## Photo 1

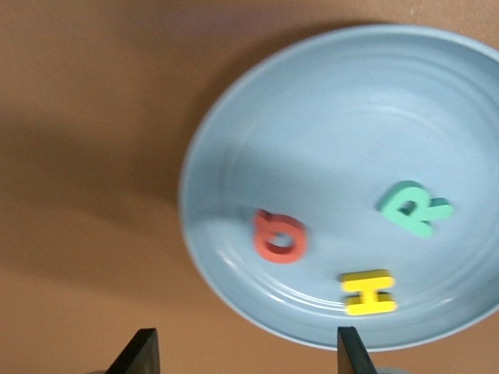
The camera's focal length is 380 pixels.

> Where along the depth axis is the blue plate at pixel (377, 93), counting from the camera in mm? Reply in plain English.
I'd estimate 178 mm.
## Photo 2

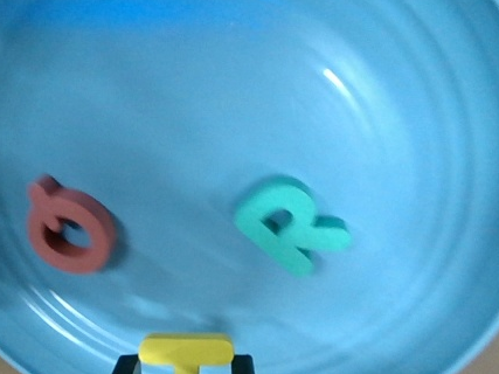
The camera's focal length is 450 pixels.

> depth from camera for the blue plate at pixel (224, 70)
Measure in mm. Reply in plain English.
It's about 135 mm away.
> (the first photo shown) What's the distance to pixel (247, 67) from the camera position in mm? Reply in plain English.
185 mm from the camera.
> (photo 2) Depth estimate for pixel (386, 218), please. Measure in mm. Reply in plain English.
Around 153 mm.
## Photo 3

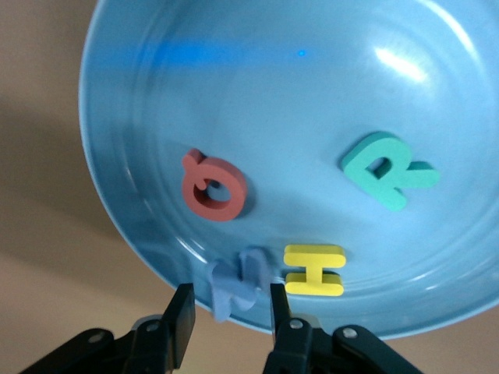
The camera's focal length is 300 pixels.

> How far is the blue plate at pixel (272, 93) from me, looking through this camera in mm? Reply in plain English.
It's roughly 122 mm from the lens.
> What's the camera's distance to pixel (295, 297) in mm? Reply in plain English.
167 mm or so.
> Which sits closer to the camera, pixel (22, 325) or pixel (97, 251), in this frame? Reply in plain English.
The closer one is pixel (97, 251).
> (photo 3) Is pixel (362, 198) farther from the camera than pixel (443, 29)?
yes
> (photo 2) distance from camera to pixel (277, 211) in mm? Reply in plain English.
Approximately 151 mm.
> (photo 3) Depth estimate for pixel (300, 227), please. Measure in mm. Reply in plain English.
151 mm.
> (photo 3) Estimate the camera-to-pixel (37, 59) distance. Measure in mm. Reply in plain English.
About 133 mm from the camera.
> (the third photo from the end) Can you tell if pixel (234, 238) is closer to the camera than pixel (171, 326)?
yes
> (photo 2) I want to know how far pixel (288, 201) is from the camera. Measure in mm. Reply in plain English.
Looks like 145 mm.
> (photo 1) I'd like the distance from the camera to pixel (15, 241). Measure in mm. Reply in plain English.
About 261 mm from the camera.
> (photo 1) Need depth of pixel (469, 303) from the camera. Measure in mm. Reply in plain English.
I'd estimate 215 mm.
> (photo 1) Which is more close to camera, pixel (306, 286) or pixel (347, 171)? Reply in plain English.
Pixel (347, 171), by the look of it.
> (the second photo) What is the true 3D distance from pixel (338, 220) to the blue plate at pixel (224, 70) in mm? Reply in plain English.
Somewhere around 61 mm.
